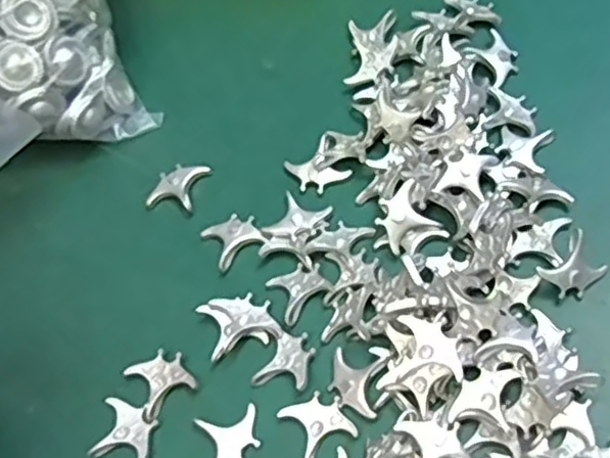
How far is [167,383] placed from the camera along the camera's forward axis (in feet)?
1.002

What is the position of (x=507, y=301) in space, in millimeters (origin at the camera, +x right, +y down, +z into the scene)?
(83, 30, 278)

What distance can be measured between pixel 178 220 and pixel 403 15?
0.150m

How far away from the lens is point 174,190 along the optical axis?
346 millimetres

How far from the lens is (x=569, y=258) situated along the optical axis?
0.882 feet

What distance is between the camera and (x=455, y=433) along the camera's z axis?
25.4cm

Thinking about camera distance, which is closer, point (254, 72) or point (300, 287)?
point (300, 287)

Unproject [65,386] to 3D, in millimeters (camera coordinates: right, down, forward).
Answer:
(-101, 69, 322)

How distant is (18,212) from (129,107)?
0.074 metres

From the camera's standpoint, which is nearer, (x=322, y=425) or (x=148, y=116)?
(x=322, y=425)

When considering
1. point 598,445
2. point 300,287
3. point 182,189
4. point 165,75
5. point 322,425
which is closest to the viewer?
point 598,445

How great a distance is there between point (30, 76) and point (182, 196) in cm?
8.3

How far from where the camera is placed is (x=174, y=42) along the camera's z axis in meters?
0.393

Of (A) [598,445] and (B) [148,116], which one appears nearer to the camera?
(A) [598,445]

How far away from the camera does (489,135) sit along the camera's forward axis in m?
0.313

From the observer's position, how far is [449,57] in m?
0.330

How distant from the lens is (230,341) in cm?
30.1

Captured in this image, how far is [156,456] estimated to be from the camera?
0.297 metres

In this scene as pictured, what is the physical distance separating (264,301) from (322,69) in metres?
0.124

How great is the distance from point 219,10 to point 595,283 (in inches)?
9.68

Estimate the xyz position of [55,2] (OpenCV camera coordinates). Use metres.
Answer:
(-0.110, -0.102, 0.348)

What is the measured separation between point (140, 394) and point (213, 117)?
140 millimetres

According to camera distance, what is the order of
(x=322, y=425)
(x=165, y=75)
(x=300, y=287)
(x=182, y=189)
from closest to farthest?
(x=322, y=425)
(x=300, y=287)
(x=182, y=189)
(x=165, y=75)
